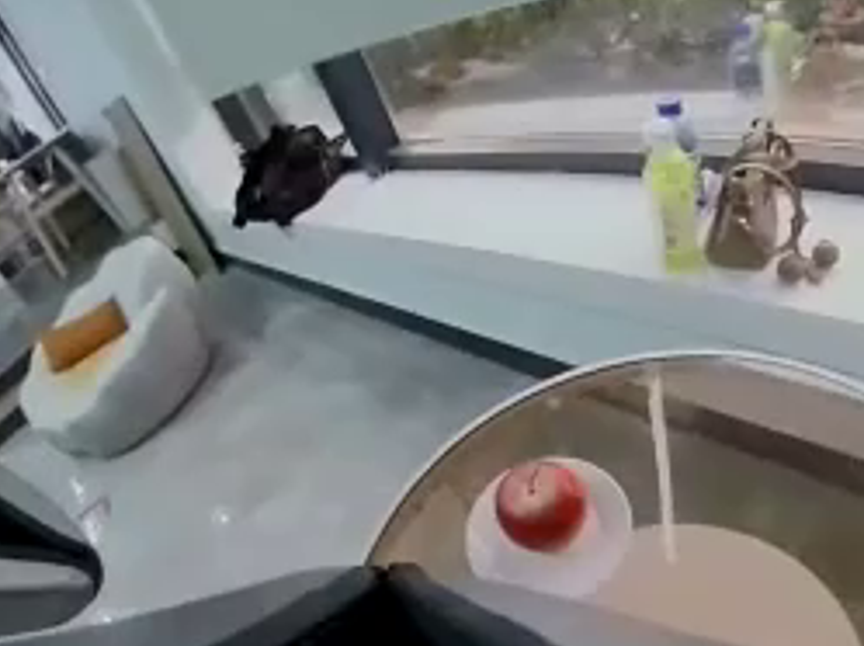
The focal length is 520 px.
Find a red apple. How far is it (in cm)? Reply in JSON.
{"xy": [539, 498], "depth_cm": 44.4}
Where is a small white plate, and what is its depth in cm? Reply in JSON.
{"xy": [570, 571], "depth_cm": 44.1}
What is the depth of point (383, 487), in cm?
126.9
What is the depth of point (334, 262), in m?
1.73
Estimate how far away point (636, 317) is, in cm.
90.6
